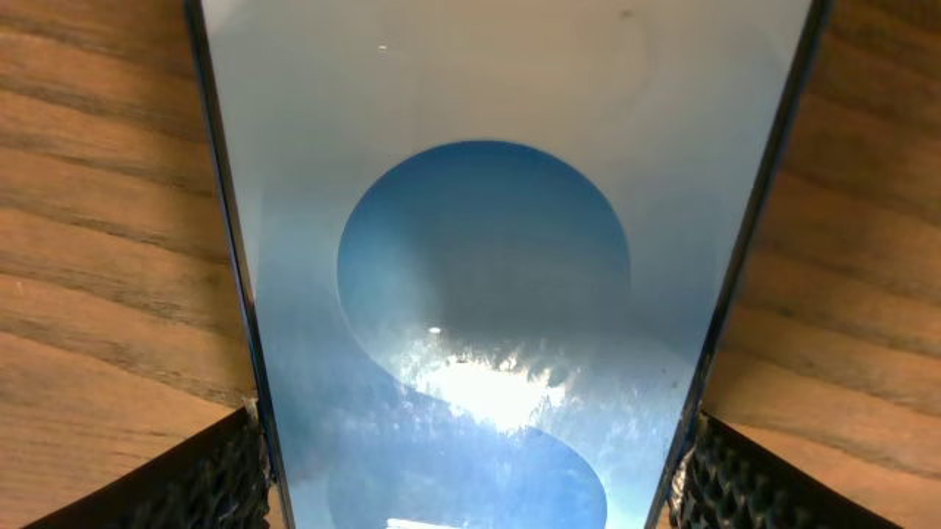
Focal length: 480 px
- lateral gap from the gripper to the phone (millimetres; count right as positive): +4
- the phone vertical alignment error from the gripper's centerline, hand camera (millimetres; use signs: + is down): -57
